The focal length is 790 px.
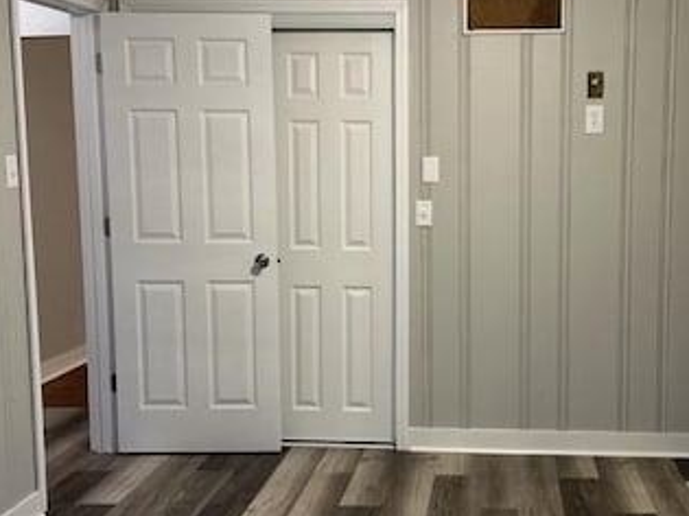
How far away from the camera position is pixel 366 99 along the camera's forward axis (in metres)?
3.68

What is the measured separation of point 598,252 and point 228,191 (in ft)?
5.62

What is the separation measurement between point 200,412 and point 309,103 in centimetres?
153

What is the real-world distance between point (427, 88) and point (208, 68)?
98cm

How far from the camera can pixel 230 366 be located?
3.79 m

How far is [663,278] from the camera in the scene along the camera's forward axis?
11.4ft

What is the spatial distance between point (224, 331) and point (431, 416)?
1055 millimetres

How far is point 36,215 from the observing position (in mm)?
5296

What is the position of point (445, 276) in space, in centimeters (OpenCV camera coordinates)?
(48, 9, 368)

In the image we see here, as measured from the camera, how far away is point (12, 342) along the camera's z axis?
3.07 metres

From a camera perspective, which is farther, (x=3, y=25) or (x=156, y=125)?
(x=156, y=125)

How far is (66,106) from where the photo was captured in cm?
540

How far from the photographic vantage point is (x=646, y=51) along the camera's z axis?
3360 millimetres

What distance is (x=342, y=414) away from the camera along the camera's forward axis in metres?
3.91

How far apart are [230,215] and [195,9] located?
3.20 feet

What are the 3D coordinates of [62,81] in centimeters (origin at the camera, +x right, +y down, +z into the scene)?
(-179, -114, 537)

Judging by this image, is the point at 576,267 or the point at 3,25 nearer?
the point at 3,25

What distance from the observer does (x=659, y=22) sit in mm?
3336

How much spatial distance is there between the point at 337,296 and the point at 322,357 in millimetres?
314

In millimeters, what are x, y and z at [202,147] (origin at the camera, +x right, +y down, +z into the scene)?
(-625, -500, 3665)

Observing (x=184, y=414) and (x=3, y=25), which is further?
(x=184, y=414)
